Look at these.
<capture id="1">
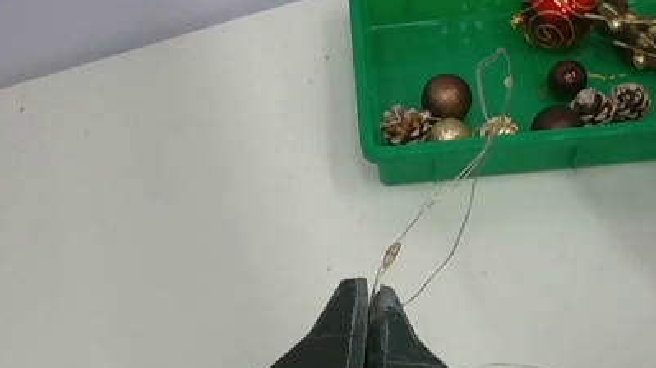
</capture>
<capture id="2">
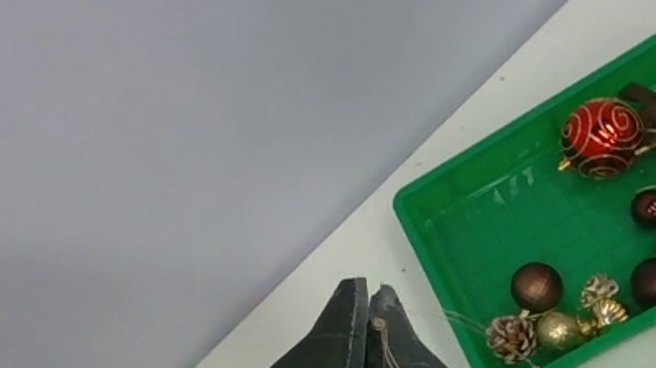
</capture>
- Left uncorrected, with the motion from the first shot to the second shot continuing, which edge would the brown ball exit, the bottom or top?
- Bottom
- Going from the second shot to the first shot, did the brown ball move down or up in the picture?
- Up
